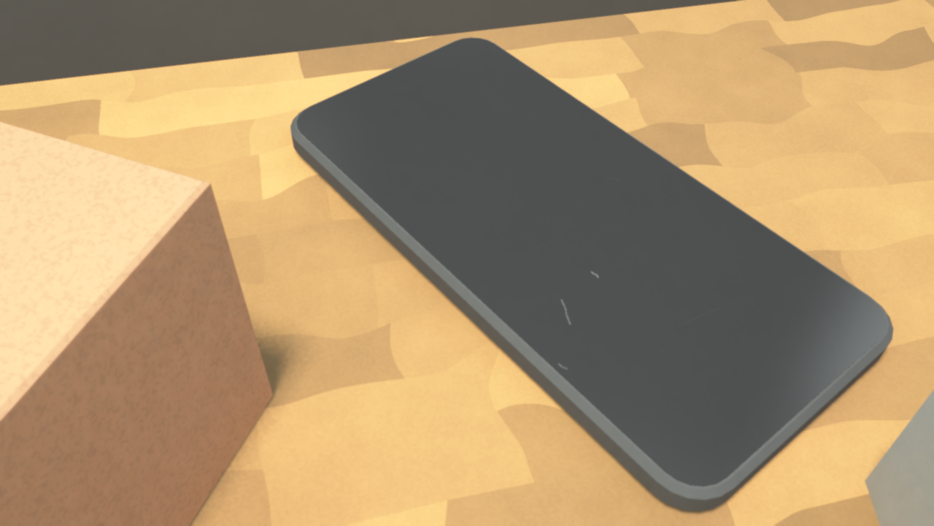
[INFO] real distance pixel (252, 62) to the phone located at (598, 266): 13.8 centimeters.
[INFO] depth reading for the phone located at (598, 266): 19.8 centimeters.
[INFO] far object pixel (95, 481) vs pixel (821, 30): Pixel (821, 30).
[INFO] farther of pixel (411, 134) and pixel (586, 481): Pixel (411, 134).
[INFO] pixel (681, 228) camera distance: 20.7 centimeters.
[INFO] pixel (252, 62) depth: 26.7 centimeters.
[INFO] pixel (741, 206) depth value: 22.4 centimeters.
